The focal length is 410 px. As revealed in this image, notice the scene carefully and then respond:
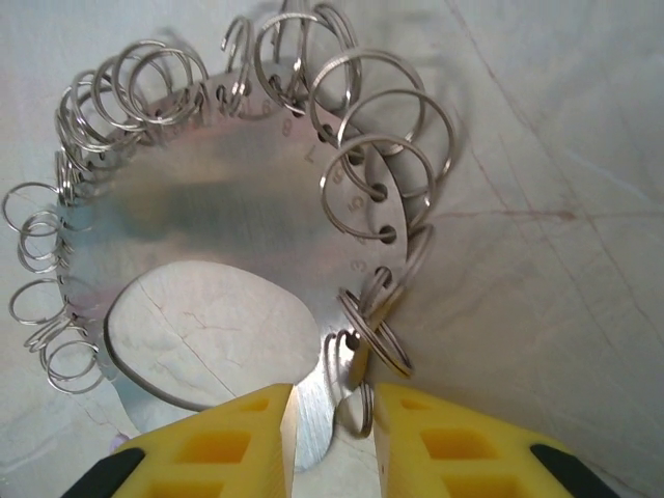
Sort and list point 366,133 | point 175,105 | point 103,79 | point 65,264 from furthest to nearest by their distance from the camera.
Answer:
point 65,264
point 103,79
point 175,105
point 366,133

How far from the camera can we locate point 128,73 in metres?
0.13

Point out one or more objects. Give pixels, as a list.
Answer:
- keyring (208,208)

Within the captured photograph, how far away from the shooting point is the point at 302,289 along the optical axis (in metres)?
0.11

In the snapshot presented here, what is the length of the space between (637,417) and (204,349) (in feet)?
0.37

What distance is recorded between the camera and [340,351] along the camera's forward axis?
10.1 centimetres

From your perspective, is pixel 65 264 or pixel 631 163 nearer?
pixel 631 163

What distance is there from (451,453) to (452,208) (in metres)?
0.04

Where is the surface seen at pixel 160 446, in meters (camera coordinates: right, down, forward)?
(-0.027, 0.031, 0.064)

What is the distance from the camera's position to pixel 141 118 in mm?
127

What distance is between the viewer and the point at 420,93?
0.08m

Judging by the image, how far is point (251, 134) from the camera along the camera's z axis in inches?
4.19

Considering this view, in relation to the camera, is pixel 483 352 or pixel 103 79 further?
pixel 103 79

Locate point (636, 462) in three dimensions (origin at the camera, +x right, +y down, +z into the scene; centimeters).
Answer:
(5.3, 3.6, 6.9)

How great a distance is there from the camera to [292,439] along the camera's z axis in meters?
0.09

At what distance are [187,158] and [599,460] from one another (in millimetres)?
123

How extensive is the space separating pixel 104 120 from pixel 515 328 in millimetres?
149

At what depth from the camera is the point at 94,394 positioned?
0.19 meters
